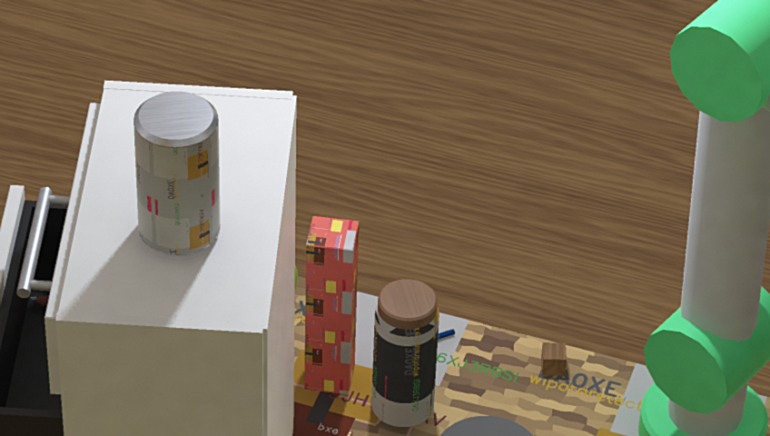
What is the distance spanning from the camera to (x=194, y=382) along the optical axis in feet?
7.143

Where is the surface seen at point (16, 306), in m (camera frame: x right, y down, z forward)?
(-0.317, 0.076, 2.370)

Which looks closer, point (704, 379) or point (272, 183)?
point (272, 183)

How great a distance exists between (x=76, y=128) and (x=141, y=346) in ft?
5.695

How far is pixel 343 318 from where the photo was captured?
2.587 metres

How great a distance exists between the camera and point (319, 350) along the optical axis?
262.0 centimetres

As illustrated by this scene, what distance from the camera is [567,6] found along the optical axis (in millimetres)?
4092

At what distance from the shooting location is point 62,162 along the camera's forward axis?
12.481 feet

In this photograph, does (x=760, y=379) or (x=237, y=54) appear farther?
(x=237, y=54)

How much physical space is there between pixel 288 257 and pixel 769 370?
4.338 ft

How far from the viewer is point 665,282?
3.662m

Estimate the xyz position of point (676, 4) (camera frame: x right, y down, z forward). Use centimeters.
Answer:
(43.5, -31.9, 410.5)

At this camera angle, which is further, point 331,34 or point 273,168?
point 331,34

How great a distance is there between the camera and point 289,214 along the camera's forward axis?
7.691 feet

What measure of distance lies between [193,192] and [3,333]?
259 millimetres

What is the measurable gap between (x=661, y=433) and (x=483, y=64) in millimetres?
1473

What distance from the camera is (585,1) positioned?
410.3 cm
